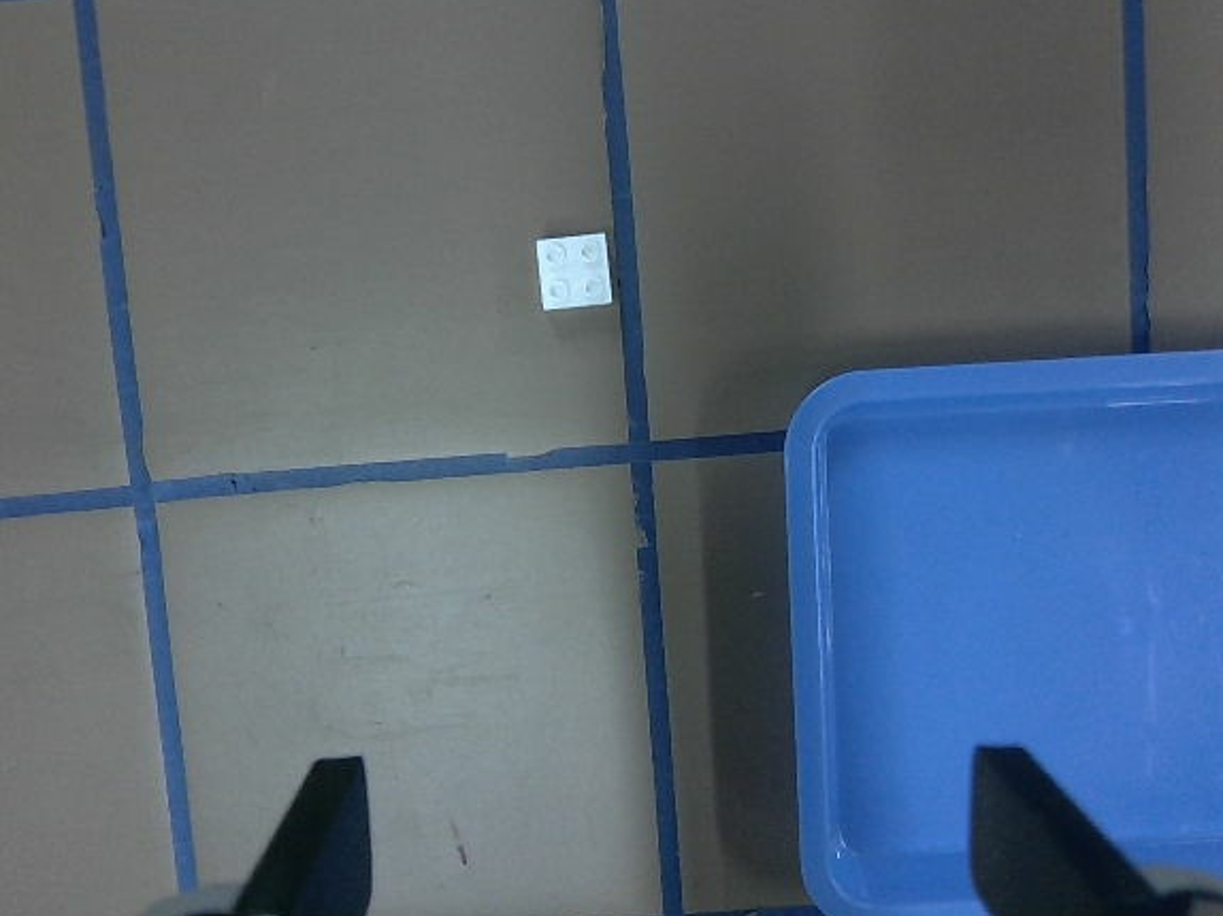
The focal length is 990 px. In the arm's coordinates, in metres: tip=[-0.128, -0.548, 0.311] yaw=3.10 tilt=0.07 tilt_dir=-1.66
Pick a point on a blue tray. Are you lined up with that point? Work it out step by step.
Blue tray: at (1028, 537)
Going straight down, the gripper lands at: (615, 512)
Offset right in the image ≈ 0.197 m
Offset up in the image ≈ -0.017 m
Image right, in the arm's axes = (cos(yaw), sin(yaw)) = (cos(3.10), sin(3.10)) = (-0.999, 0.042)
Image up, in the arm's axes = (-sin(yaw), cos(yaw)) = (-0.042, -0.999)
Move = offset right · image right + offset up · image up = 0.197 · (-0.999, 0.042) + (-0.017) · (-0.042, -0.999) = (-0.196, 0.025) m
New position = tip + move = (-0.128, -0.548) + (-0.196, 0.025) = (-0.324, -0.523) m
Length of the move = √((-0.196)² + 0.025²) = 0.198 m
Lined up (within 0.02 m)? 0.198 ≥ 0.02, so no
